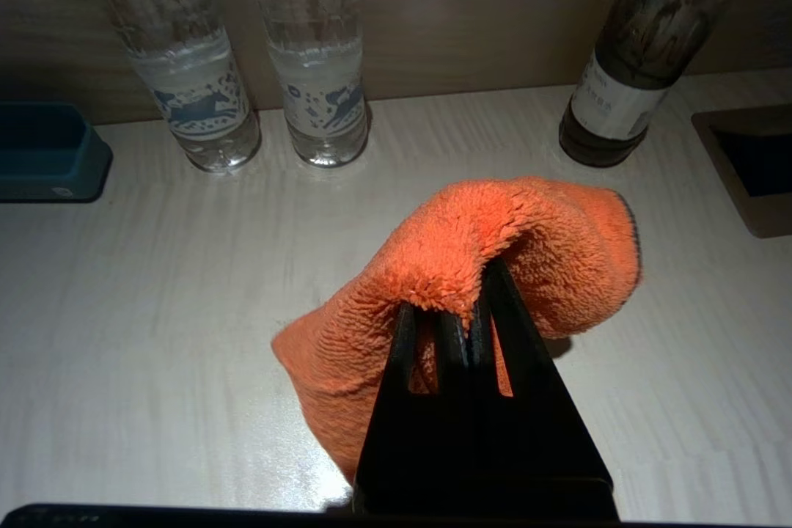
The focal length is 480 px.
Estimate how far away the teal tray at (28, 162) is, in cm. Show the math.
Physical size ≈ 7.5 cm
Edge pixels: (28, 101), (28, 202)
Size in pixels = 202 − 101 = 101 px
Distance from the camera = focal length × physical size / size in pixels = 480 × 7.5 / 101 = 35.6 cm
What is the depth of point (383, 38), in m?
0.369
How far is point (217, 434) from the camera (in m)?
0.305
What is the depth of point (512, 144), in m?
0.416
